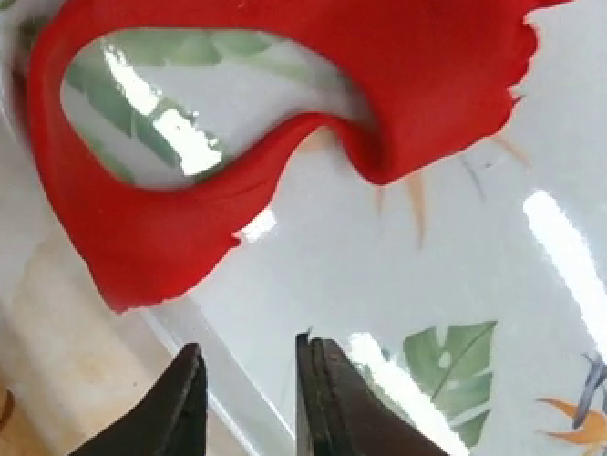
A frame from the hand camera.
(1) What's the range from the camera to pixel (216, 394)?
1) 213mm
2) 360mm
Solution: 1
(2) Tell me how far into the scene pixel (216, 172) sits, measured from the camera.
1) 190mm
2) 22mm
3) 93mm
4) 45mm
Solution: 1
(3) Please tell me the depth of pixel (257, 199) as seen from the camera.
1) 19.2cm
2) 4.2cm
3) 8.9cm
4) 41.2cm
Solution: 1
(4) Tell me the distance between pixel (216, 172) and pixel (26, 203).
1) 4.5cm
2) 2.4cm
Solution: 1
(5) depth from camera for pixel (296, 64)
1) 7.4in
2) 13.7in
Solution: 1
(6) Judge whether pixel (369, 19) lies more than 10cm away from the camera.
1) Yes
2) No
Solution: 1
